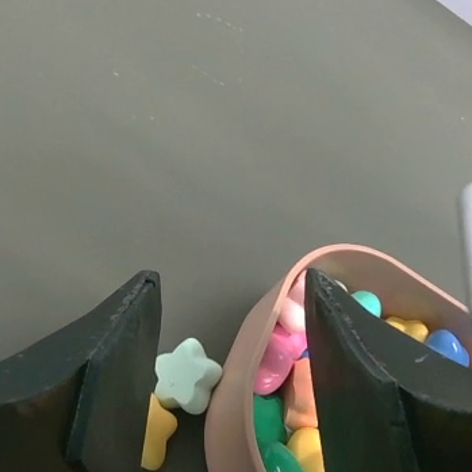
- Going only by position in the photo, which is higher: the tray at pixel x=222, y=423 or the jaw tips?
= the jaw tips
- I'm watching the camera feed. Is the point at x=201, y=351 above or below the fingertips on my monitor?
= below
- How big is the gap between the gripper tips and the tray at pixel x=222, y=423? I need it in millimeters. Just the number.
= 47
